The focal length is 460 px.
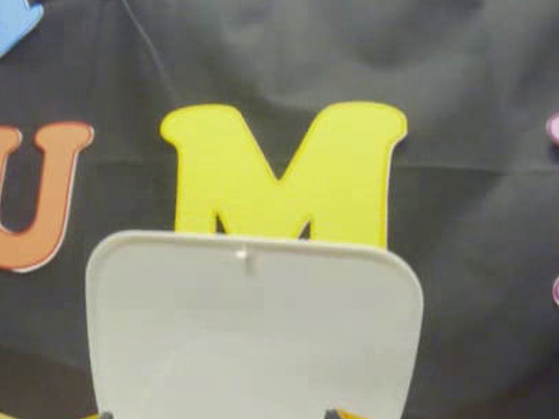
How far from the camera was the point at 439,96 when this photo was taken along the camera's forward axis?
56.0cm

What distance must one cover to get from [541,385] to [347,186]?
1.398 ft

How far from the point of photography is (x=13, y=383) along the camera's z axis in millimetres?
668

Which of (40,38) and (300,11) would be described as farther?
(40,38)

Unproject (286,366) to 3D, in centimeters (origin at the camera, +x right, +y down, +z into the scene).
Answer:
(0.5, 9.5, 22.3)

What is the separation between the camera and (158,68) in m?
0.644

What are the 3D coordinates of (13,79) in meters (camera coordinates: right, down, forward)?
(-0.505, -0.294, 0.711)

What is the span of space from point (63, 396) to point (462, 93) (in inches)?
33.05

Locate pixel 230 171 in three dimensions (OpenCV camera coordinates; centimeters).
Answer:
(-6.7, -6.0, 61.1)

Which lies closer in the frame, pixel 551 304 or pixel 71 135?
pixel 551 304

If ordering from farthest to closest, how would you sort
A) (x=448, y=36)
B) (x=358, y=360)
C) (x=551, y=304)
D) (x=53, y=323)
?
(x=53, y=323) → (x=448, y=36) → (x=551, y=304) → (x=358, y=360)

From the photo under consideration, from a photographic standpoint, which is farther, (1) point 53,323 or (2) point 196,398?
(1) point 53,323

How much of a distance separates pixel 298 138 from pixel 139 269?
40.8 centimetres

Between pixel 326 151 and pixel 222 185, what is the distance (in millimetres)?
153

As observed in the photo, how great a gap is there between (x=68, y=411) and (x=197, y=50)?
727mm

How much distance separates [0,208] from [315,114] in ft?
1.912

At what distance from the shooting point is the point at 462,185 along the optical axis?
54.7 cm

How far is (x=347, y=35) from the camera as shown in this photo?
59.0 centimetres

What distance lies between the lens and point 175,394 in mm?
233

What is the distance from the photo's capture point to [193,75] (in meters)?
0.631

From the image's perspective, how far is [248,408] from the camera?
0.747 ft

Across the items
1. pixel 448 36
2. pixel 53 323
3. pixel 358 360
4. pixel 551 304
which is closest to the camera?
pixel 358 360

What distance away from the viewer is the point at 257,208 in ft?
1.975
